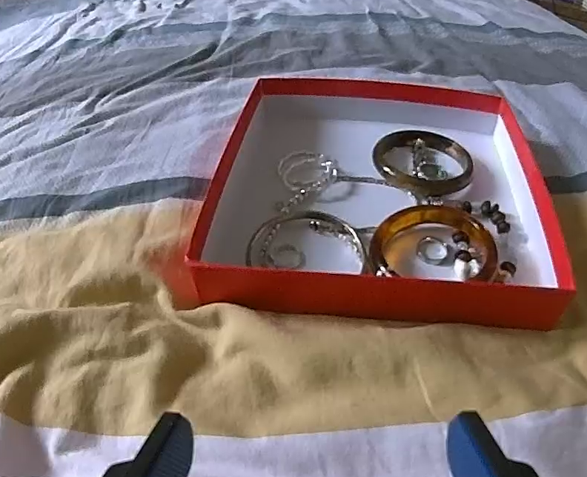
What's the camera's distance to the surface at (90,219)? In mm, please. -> about 297 mm
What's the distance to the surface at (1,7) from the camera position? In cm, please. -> about 106.1 cm
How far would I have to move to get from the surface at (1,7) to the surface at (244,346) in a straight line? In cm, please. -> about 145.0 cm
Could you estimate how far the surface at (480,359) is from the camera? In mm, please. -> about 206 mm
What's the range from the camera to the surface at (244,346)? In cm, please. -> about 22.3 cm
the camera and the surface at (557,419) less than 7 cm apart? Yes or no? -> no
